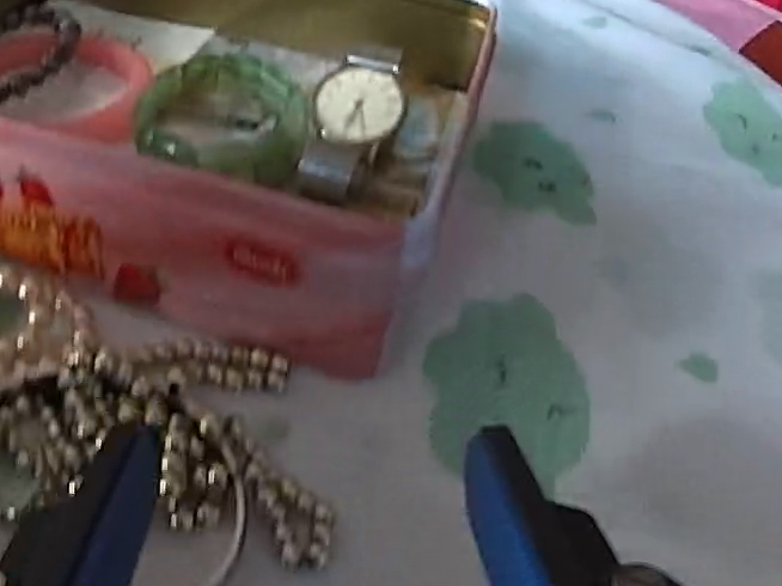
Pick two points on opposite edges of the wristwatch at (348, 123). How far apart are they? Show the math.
Physical span ≈ 2.7 cm
Edges: (312, 116), (395, 133)
Span in the image = √((395 - 312)² + (133 - 116)²) = 85 px
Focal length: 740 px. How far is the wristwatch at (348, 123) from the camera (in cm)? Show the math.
Distance = focal length × physical span / span in the image = 740 × 2.7 / 85 = 23.5 cm
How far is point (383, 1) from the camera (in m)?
0.26
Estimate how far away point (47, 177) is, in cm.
16.6
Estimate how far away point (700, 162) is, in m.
0.26
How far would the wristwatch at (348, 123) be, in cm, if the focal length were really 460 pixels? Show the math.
Distance = focal length × physical span / span in the image = 460 × 2.7 / 85 = 14.6 cm
